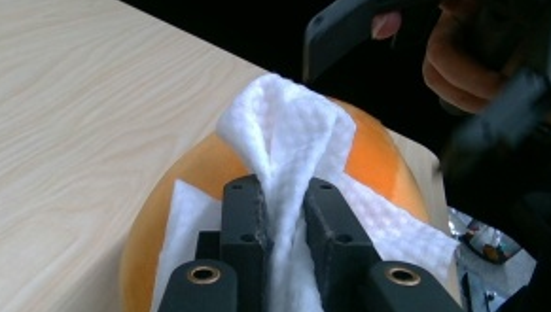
[INFO] estimated 3D distance, pixel (4, 173) to pixel (292, 103): 18.9 centimeters.
[INFO] pixel (489, 267)/pixel (271, 131) closer to camera: Pixel (271, 131).
[INFO] real distance pixel (364, 17) to the wipe at pixel (292, 144): 8.5 centimeters.
[INFO] pixel (364, 17) depth (from camera): 17.0 centimeters.
[INFO] direct distance pixel (2, 142)–pixel (271, 131): 20.5 centimeters.
